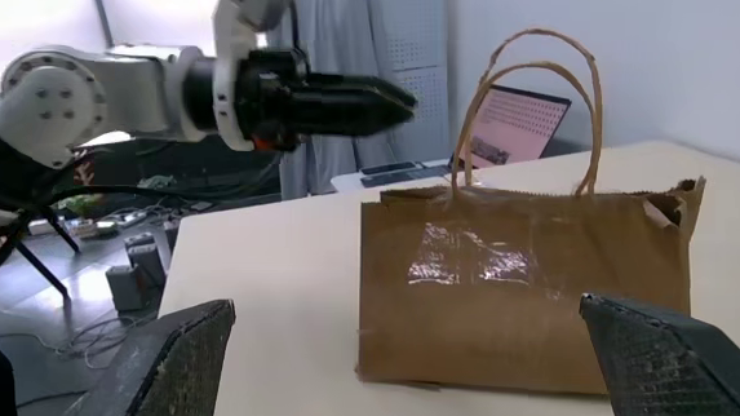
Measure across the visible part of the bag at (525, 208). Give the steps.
True span: about 18.9 cm
Endpoints: (382, 199), (695, 219)
Span in pixels = sqrt((695 - 382)^2 + (219 - 199)^2) = 314 px
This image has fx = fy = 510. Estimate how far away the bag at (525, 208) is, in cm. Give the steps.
Depth = focal length * true span / span in pixels = 510 * 18.9 / 314 = 30.7 cm
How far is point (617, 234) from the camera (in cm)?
31.2
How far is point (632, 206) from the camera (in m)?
0.31
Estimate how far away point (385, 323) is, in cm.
34.5
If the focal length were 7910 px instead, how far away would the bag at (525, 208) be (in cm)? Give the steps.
Depth = focal length * true span / span in pixels = 7910 * 18.9 / 314 = 476.1 cm
